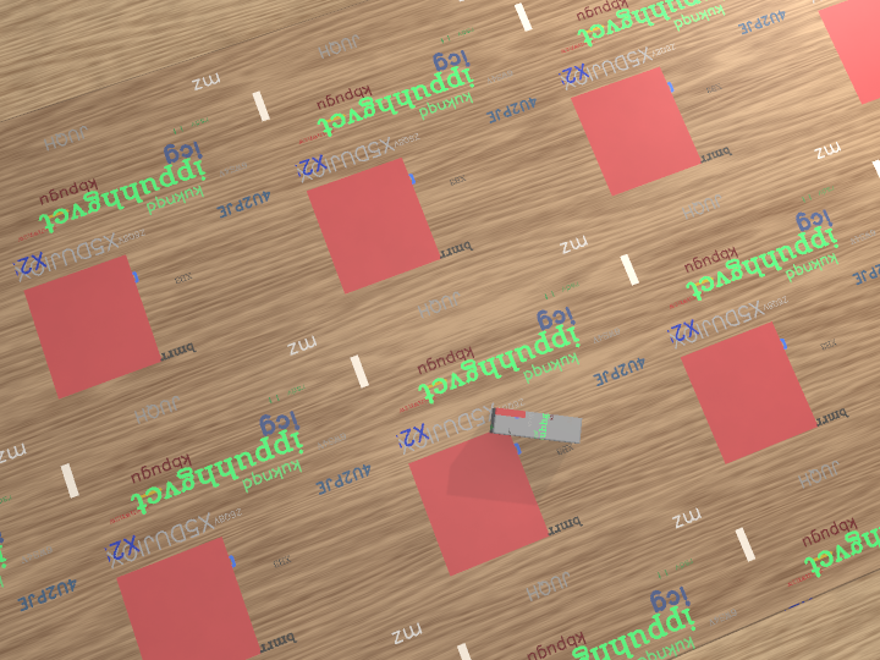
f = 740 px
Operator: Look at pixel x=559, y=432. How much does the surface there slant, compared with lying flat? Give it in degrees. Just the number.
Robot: 0
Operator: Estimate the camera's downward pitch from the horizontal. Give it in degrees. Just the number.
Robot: 82
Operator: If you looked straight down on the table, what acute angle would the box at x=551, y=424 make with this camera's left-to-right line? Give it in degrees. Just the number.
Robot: 7
